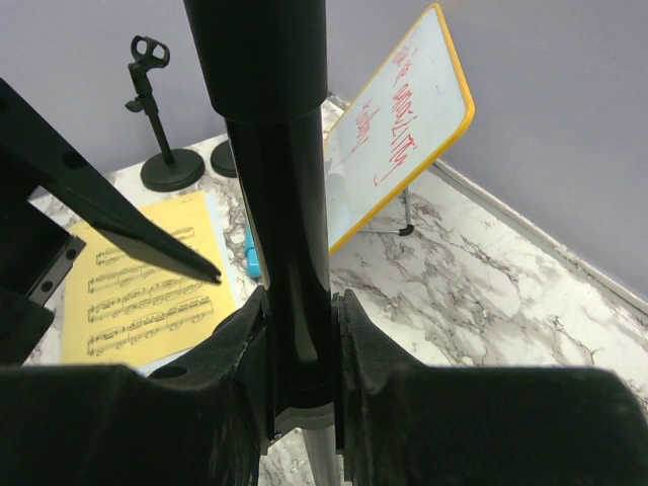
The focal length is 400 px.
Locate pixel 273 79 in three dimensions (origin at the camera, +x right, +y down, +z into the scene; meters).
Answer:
(-0.009, -0.028, 0.066)

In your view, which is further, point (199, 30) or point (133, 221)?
point (133, 221)

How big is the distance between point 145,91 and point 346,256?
395mm

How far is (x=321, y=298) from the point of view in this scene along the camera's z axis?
108 mm

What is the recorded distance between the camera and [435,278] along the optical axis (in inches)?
20.73

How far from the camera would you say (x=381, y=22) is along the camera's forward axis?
689 millimetres

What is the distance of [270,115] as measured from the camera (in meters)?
0.070

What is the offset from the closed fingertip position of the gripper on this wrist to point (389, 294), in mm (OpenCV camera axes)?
(86, 43, 363)

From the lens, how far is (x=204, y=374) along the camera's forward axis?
72 mm

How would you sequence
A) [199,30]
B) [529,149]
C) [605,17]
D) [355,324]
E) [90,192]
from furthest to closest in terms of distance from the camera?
[529,149] → [605,17] → [90,192] → [355,324] → [199,30]

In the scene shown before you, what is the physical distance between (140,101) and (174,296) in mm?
310

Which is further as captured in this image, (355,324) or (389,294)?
(389,294)

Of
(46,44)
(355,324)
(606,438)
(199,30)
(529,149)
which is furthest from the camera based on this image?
(46,44)

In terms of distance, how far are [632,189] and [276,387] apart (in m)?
0.502

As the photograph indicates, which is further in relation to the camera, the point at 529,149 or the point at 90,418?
the point at 529,149

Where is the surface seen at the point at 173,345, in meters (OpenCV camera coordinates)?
(-0.184, 0.119, 0.473)

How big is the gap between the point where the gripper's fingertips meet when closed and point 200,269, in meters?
0.068

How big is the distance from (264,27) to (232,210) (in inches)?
23.38

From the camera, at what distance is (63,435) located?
0.107 ft

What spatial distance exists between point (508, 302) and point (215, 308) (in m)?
0.372

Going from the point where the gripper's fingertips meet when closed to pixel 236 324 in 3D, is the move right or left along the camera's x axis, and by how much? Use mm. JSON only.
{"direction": "left", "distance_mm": 18}

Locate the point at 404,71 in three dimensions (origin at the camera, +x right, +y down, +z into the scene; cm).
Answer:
(10.5, -23.7, 53.7)

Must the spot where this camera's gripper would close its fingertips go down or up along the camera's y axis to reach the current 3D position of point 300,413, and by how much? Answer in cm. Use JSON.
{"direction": "down", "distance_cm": 3.3}

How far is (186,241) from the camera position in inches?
23.31

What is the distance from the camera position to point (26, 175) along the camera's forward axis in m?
0.171

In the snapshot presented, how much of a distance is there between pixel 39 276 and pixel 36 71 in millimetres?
597

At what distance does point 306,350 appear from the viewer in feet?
0.380
